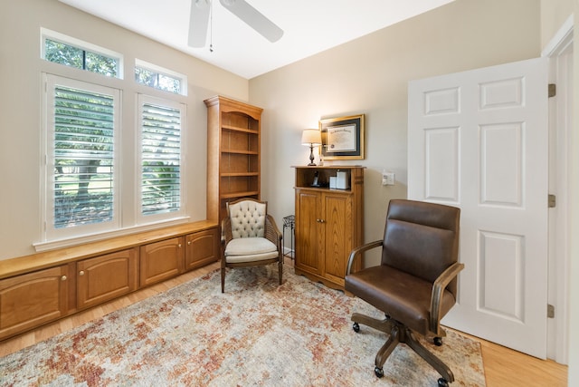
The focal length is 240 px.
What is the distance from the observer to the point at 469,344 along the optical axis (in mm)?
1879

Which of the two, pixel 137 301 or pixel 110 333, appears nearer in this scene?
pixel 110 333

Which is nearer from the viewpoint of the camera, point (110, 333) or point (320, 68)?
point (110, 333)

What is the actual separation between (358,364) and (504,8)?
3105mm

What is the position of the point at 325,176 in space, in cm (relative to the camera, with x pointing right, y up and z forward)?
(48, 23, 319)

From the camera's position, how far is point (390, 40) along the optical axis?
2648 millimetres

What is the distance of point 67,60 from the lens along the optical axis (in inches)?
97.0

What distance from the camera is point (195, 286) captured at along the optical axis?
2.79 m

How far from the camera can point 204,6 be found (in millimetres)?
1578

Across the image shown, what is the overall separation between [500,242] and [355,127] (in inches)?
69.9

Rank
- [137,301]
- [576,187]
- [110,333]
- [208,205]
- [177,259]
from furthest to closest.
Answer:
[208,205] → [177,259] → [137,301] → [110,333] → [576,187]

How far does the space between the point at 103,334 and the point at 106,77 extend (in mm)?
2562

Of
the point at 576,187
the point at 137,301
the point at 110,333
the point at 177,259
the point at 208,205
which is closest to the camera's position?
the point at 576,187

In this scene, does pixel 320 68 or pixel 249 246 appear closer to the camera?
pixel 249 246

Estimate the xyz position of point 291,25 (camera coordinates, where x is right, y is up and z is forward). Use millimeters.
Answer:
(25, 1849, 2652)

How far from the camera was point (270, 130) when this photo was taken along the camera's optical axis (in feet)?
12.8

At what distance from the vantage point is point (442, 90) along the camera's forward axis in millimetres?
2053

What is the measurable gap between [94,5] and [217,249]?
304 centimetres

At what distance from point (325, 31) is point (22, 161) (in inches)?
129

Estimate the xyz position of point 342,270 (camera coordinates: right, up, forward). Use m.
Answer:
(0.59, -0.85, 2.66)

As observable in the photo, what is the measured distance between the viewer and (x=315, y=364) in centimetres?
168

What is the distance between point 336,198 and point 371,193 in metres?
0.45

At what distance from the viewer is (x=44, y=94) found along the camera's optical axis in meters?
2.26
